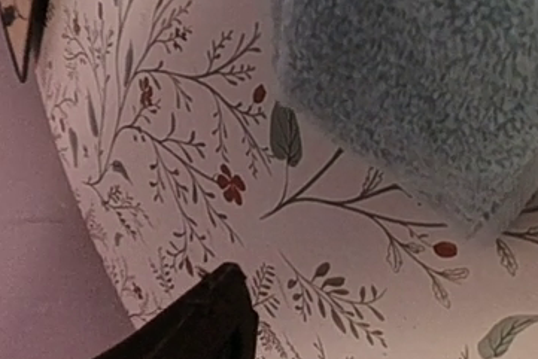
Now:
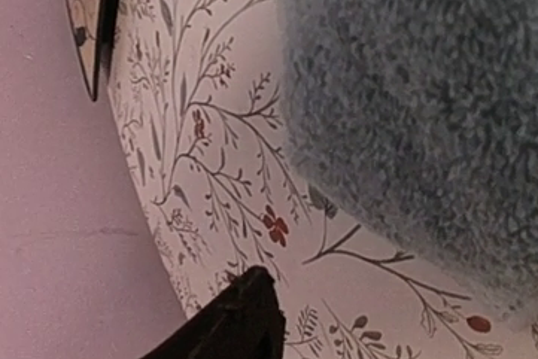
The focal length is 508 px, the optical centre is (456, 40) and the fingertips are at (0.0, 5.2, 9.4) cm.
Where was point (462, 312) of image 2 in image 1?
[429, 240]
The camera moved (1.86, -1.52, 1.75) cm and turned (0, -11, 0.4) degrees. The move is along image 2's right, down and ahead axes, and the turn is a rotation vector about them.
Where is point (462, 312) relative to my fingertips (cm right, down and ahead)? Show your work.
In image 1: (429, 240)
Lens distortion: too large to triangulate
Depth ≈ 12.9 cm
Right of the camera ≈ 0.2 cm
Down from the camera ≈ 7.6 cm
Offset = (right, down, depth) - fingertips = (0.2, 7.6, 12.9) - (0.0, 5.2, 9.4) = (0.2, 2.4, 3.5) cm
If I closed now, would that point be between the fingertips? no
